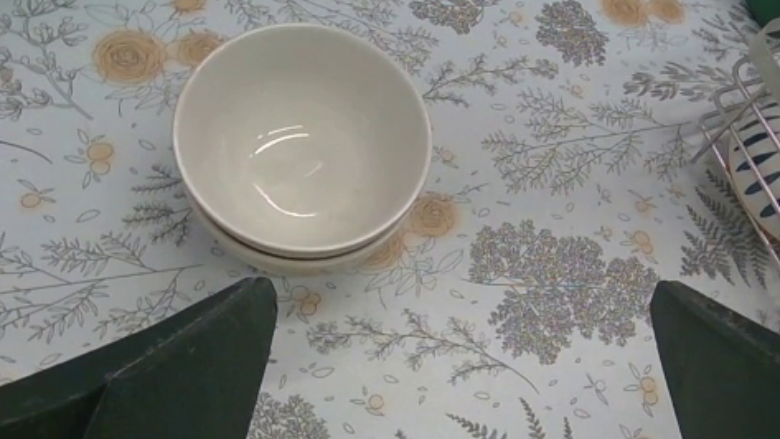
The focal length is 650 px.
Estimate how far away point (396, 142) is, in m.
0.325
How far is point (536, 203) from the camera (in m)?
0.416
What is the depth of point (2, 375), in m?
0.301
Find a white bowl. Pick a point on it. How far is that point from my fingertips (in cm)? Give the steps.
Where the fingertips would meet: pixel (462, 295), depth ≈ 14.9 cm
White bowl: pixel (304, 129), depth ≈ 33.8 cm
Forward = object depth − fingertip depth = 33.8 − 14.9 = 18.9 cm
Right of the fingertips ≈ -8.4 cm
Down from the fingertips ≈ -6.4 cm
Distance = √(forward² + right² + down²) = √(18.9² + (-8.4)² + (-6.4)²) = 21.7 cm
